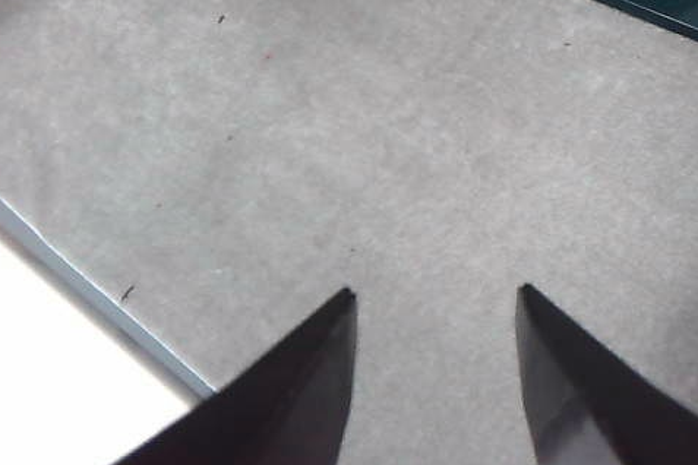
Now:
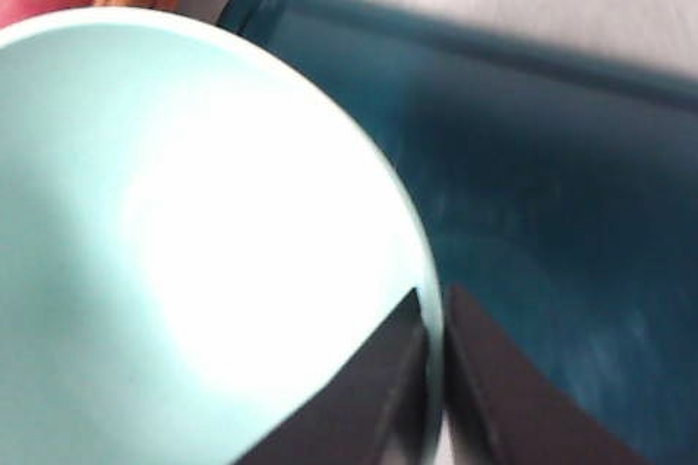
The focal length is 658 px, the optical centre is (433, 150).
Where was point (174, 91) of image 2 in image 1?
out of view
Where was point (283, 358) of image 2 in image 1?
out of view
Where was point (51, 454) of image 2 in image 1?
out of view
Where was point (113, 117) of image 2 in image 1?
out of view
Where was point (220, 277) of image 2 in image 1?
out of view
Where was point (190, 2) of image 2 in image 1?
out of view
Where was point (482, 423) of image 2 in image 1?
on the gripper
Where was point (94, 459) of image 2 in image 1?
out of view
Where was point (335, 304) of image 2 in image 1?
out of view
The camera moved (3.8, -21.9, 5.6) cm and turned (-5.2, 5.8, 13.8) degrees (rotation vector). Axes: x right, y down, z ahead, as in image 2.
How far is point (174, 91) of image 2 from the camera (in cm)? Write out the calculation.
Same point in image 1: out of view, so can't triangulate
Depth ≈ 14.3 cm
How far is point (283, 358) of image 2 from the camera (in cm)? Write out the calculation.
Same point in image 1: out of view, so can't triangulate
Depth ≈ 16.3 cm
